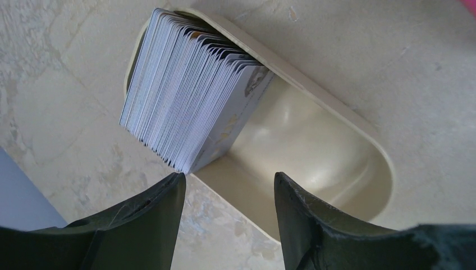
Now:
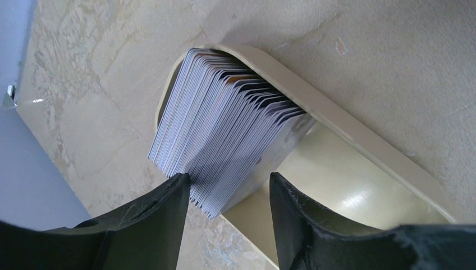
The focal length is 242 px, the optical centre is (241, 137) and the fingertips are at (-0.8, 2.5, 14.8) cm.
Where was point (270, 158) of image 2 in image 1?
[233, 112]
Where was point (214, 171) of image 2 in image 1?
[184, 126]
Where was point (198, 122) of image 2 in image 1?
[167, 79]
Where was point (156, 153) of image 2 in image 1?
[128, 115]
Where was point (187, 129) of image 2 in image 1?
[157, 86]
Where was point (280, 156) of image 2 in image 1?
[244, 113]
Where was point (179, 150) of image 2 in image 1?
[150, 110]
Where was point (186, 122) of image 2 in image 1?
[155, 80]
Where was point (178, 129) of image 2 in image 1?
[148, 88]
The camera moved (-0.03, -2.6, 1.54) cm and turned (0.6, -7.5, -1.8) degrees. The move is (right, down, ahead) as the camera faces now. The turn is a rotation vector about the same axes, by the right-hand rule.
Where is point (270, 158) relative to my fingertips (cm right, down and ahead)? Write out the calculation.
In image 1: (233, 112)
Lens distortion: small
With the camera's turn undone = (233, 112) rotated by (-0.6, 7.5, 1.8) degrees = (265, 115)
Disparity in y = 115 - 158 = -43 px
Pixels from centre = 115 - 137 = -22 px
Depth = (focal length × move down - pixels from centre × move ahead) / disparity = (242 × (-2.6) - (-22) × 1.54) / (-43) = (-629.2 - (-33.88)) / (-43) = -595.32 / (-43) = 13.8 cm
Right of the camera = (x - centre x) × depth / focal length = (270 - 241) × 13.8 / 242 = 1.7 cm
Down from the camera = (y - centre y) × depth / focal length = (158 - 137) × 13.8 / 242 = 1.2 cm
From the fingertips = (right, down, depth) - fingertips = (1.7, 1.2, 13.8) - (-0.8, 2.5, 14.8) = (2.5, -1.3, -1.0) cm
Would closing now pinch that exact spot? maybe
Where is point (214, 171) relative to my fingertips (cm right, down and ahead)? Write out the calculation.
In image 1: (184, 126)
Lens distortion: small
With the camera's turn undone = (184, 126) rotated by (-0.6, 7.5, 1.8) degrees = (217, 127)
Disparity in y = 127 - 171 = -44 px
Pixels from centre = 127 - 137 = -10 px
Depth = (focal length × move down - pixels from centre × move ahead) / disparity = (242 × (-2.6) - (-10) × 1.54) / (-44) = (-629.2 - (-15.4)) / (-44) = -613.8 / (-44) = 13.9 cm
Right of the camera = (x - centre x) × depth / focal length = (214 - 241) × 13.9 / 242 = -1.6 cm
Down from the camera = (y - centre y) × depth / focal length = (171 - 137) × 13.9 / 242 = 2.0 cm
From the fingertips = (right, down, depth) - fingertips = (-1.6, 2.0, 13.9) - (-0.8, 2.5, 14.8) = (-0.8, -0.5, -0.9) cm
Would closing now pinch that exact spot? yes
